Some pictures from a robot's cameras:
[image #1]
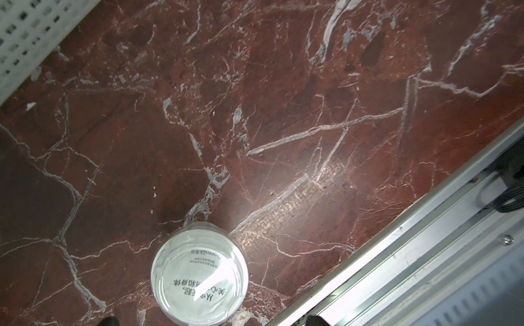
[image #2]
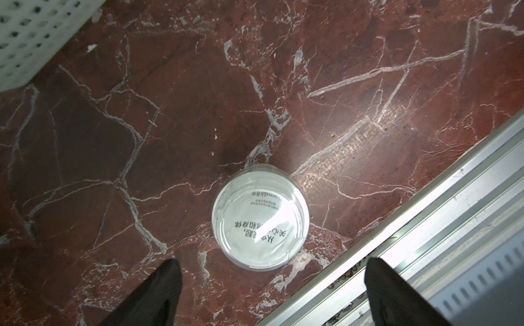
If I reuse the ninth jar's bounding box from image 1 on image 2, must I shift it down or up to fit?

up

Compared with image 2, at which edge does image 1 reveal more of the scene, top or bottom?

top

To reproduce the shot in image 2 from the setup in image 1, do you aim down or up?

down

